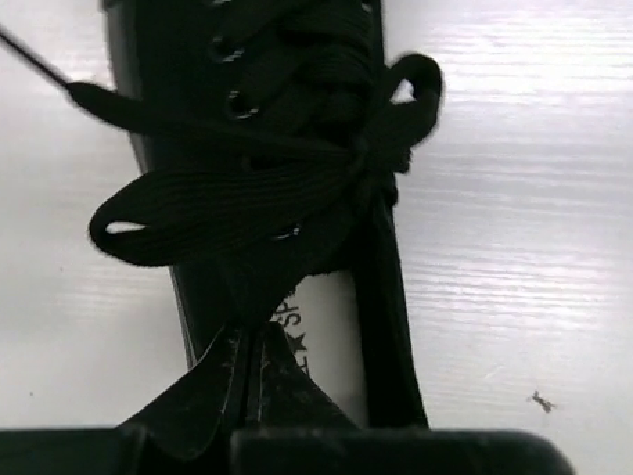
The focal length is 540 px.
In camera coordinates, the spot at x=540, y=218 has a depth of 23.6 centimeters.
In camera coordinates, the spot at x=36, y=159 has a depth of 22.5 centimeters.
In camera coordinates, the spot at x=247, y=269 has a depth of 16.7 centimeters.
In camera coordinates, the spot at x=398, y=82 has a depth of 20.6 centimeters.
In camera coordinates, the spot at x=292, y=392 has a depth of 9.1 centimeters.
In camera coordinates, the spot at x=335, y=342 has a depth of 23.3 centimeters.
